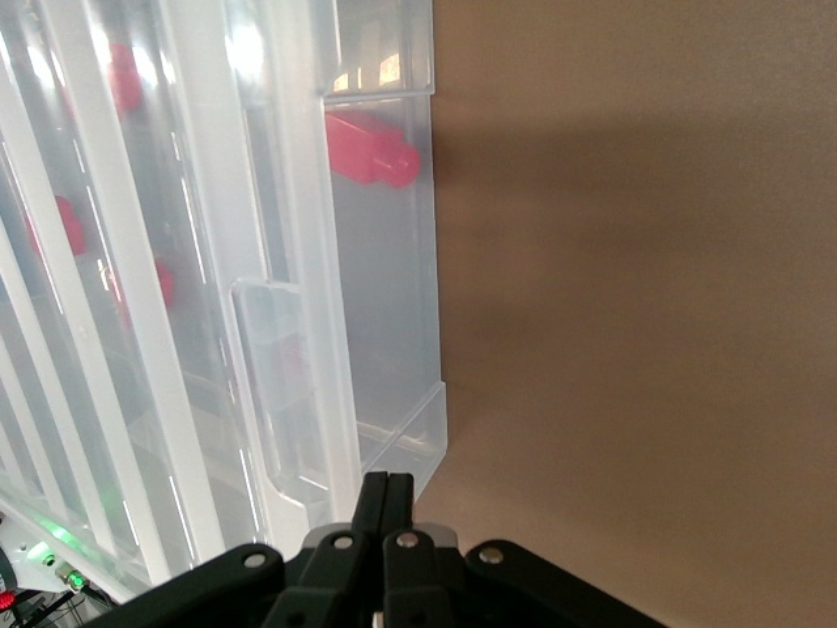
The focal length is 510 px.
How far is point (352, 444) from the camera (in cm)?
19.6
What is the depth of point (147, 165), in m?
0.176
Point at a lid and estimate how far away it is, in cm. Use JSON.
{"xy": [281, 394], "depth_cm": 19.1}
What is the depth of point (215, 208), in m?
0.168
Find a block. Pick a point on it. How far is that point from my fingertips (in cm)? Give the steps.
Where the fingertips would meet: pixel (388, 500), depth ≈ 16.4 cm
Block: pixel (369, 149), depth ≈ 27.1 cm
Ahead = object depth - fingertip depth = 27.1 - 16.4 = 10.7 cm
Right of the fingertips ≈ -1.7 cm
Down from the fingertips ≈ -14.9 cm
Straight-line distance = sqrt(ahead^2 + right^2 + down^2) = sqrt(10.7^2 + (-1.7)^2 + (-14.9)^2) = 18.4 cm
